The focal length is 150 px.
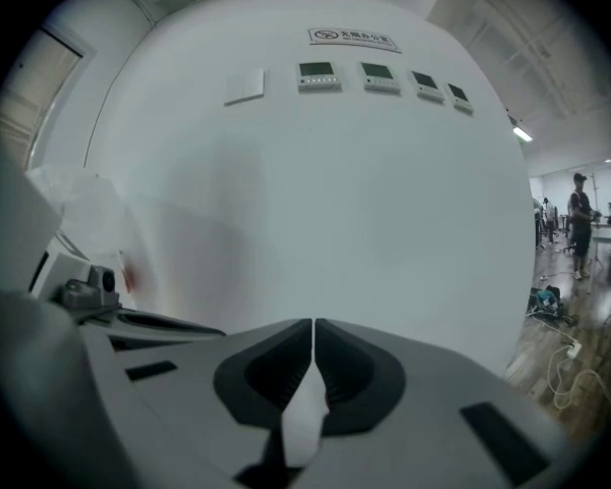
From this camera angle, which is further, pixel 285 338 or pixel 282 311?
pixel 282 311

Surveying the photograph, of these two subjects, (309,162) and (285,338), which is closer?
(285,338)

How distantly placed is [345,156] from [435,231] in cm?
21.4

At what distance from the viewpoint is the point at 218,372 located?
0.038 metres

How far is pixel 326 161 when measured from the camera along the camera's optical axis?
0.231 m

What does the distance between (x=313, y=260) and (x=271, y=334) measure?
0.556 feet

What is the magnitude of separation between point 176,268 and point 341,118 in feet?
1.366

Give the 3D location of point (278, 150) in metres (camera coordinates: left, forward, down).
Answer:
(0.046, 0.232, -0.158)

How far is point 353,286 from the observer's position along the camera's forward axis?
0.244 meters

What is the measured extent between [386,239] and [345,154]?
0.521ft

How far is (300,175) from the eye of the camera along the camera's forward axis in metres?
0.234

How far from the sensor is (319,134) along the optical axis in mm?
228

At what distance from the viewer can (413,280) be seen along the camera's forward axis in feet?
0.789

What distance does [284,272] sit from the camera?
0.245 meters

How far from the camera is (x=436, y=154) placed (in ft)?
0.728

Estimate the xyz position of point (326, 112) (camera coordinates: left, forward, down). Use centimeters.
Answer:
(-3.6, 22.4, -23.8)

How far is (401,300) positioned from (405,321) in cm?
5.1

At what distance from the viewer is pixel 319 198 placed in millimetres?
236

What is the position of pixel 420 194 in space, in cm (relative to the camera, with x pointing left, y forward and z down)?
(-20.6, 23.0, -9.1)

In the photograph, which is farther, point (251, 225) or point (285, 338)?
point (251, 225)

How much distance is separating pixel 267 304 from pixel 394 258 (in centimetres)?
23.1
